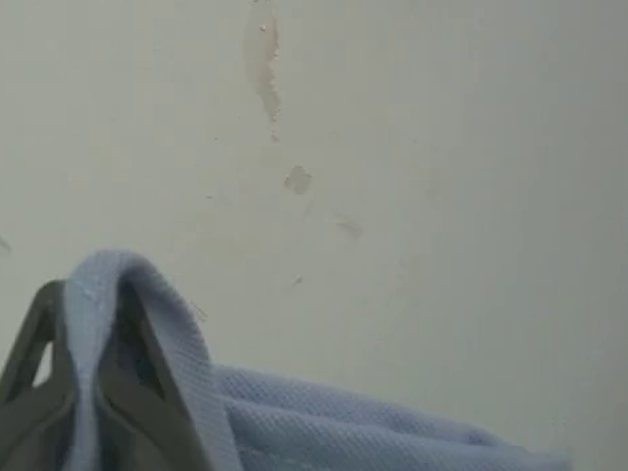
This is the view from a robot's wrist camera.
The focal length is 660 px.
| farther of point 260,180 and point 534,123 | point 534,123 |
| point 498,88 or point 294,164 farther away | point 498,88 |
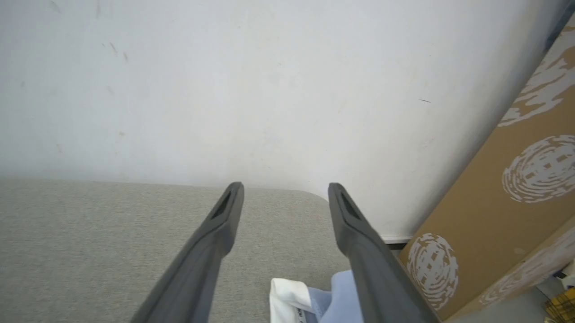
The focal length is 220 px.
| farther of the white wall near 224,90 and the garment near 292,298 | white wall |
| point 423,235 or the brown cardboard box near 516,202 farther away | point 423,235 |
